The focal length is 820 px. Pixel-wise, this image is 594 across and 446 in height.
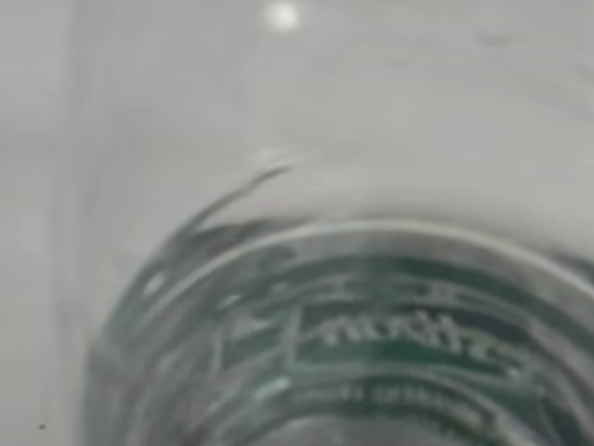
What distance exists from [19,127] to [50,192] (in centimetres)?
6.1

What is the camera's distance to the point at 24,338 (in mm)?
222

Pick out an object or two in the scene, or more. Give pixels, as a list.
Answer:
- bottle [407,371]

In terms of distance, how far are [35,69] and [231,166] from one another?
14.8 cm

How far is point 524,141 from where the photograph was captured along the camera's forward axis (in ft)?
1.017

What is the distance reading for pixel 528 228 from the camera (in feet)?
0.860

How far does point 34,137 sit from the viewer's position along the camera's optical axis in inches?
13.00

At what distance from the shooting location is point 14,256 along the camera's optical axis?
0.257 m

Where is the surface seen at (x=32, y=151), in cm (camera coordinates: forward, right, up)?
(32.0, -9.9, 2.7)

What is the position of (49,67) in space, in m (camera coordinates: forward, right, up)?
(0.399, -0.115, 0.073)

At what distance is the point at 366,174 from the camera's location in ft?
0.955

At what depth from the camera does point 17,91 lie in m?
0.373

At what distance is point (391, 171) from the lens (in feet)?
0.962

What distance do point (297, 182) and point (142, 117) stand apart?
0.263 ft
